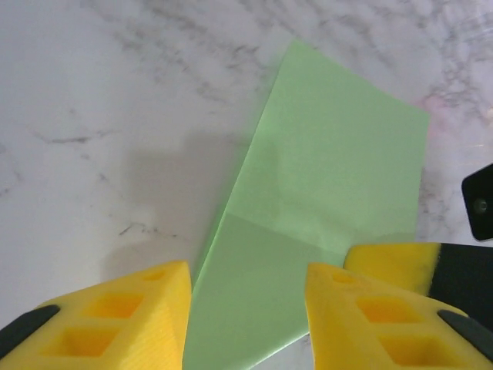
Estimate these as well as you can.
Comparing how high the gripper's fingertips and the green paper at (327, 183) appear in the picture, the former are lower.
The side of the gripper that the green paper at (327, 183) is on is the right.
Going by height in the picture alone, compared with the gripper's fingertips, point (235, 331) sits lower.
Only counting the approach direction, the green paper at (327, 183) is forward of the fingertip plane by 3.0 in.
